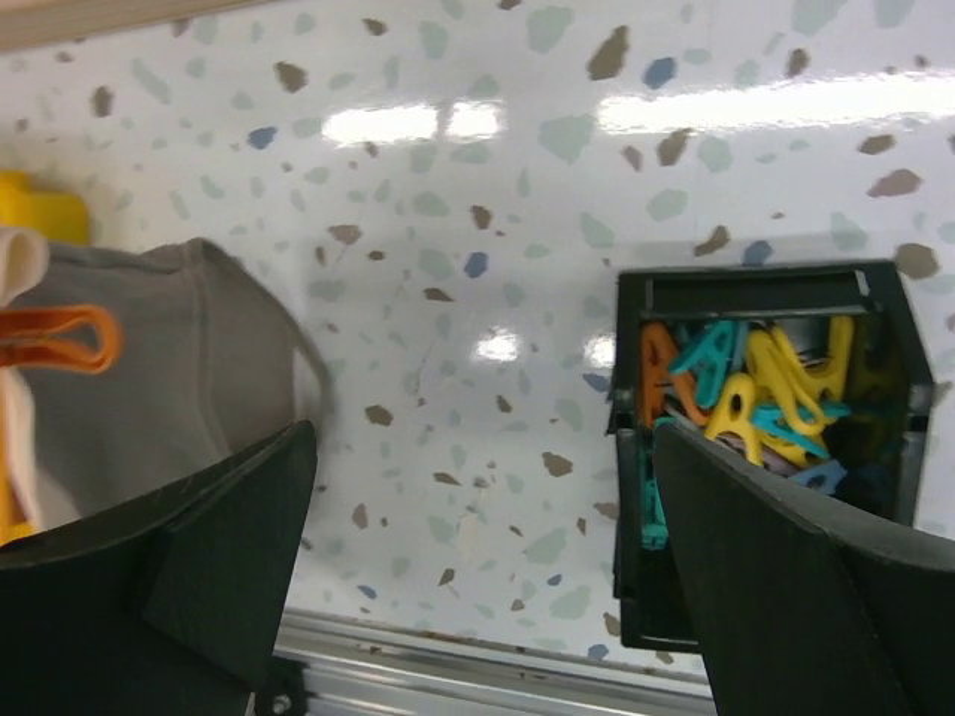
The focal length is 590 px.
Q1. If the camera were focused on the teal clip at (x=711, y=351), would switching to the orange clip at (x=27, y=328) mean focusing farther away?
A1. no

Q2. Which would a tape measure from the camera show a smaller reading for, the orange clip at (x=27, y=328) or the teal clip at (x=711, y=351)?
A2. the orange clip

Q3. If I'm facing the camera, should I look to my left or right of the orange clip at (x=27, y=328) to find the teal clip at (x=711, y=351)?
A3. left

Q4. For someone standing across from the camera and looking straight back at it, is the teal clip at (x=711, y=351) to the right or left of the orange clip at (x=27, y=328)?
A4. left

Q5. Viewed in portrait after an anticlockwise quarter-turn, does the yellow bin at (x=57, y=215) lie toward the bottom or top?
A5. bottom

